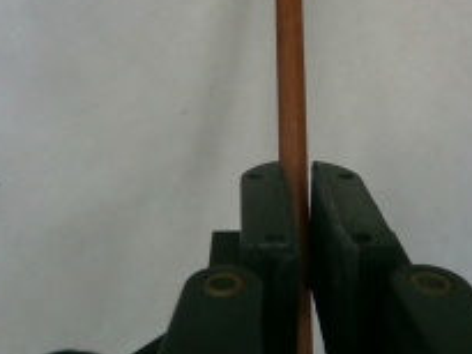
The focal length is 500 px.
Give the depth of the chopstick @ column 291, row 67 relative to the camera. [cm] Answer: roughly 9.7 cm
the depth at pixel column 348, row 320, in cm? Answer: roughly 7.3 cm
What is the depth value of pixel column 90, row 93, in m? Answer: roughly 0.145 m
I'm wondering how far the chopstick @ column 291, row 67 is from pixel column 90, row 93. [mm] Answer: roughly 71 mm
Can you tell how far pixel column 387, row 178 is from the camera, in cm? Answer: roughly 14.5 cm
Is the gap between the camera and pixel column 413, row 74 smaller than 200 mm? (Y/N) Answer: Y
